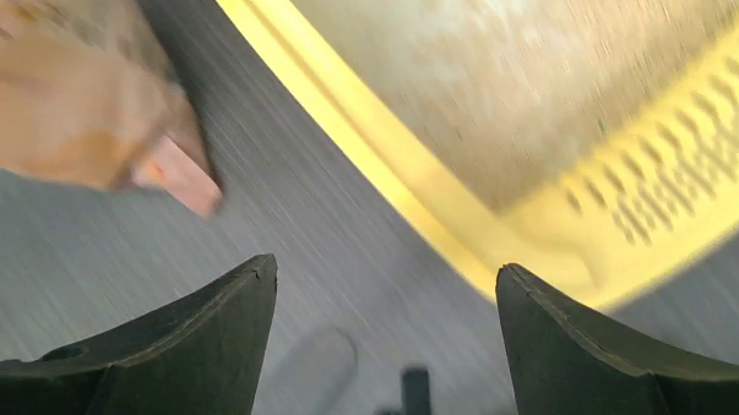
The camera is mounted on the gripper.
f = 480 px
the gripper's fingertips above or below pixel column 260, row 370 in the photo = above
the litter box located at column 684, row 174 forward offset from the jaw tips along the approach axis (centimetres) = 9.2
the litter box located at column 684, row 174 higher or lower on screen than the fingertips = higher
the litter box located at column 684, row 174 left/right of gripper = right
